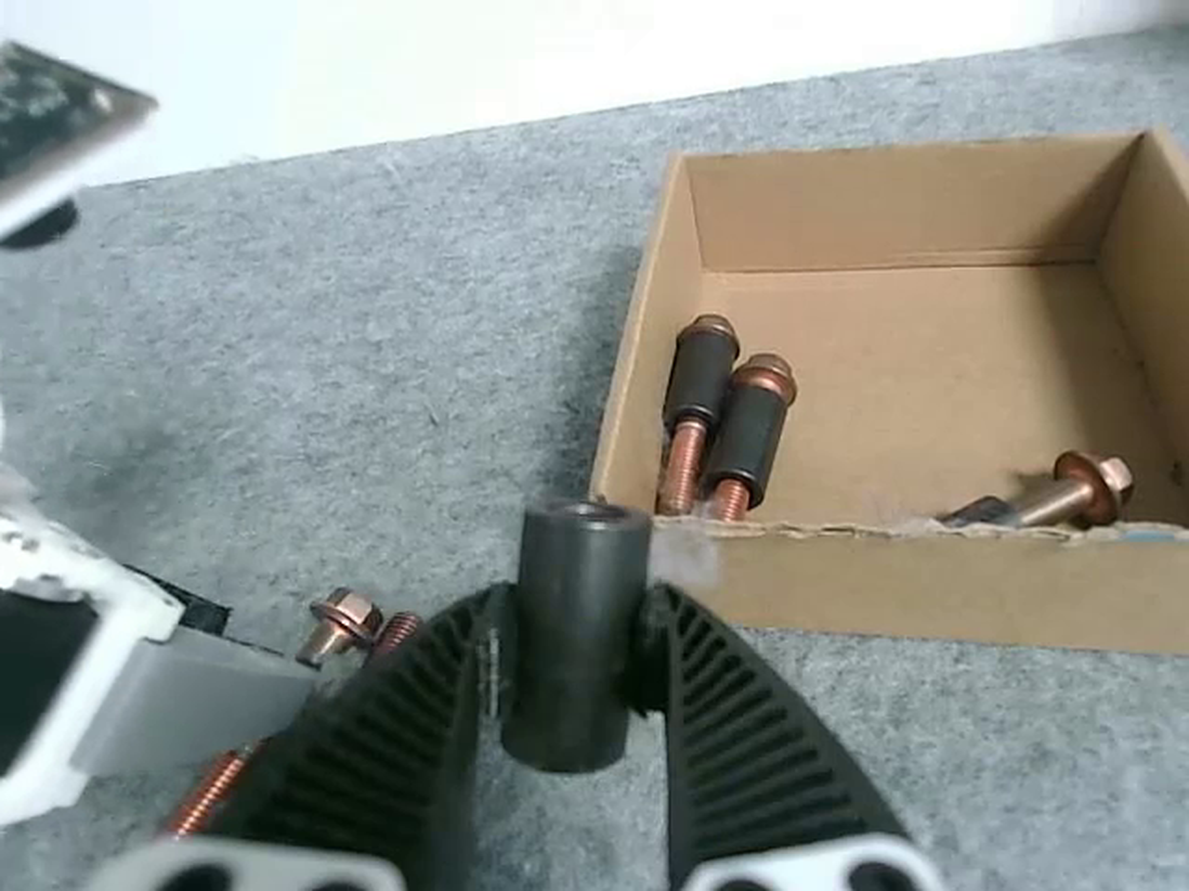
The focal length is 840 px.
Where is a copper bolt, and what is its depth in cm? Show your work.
Pixel: (348, 617)
Endpoints: (317, 623), (374, 641)
Apparent size = √((374 - 317)² + (641 - 623)²) = 60 px
Actual size ≈ 1.6 cm
Distance = focal length · actual size / apparent size = 840 · 1.6 / 60 = 22.4 cm
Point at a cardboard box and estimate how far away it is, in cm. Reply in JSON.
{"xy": [972, 305], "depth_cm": 28.4}
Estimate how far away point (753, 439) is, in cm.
23.6
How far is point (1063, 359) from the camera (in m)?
0.261
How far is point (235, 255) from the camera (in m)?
0.378
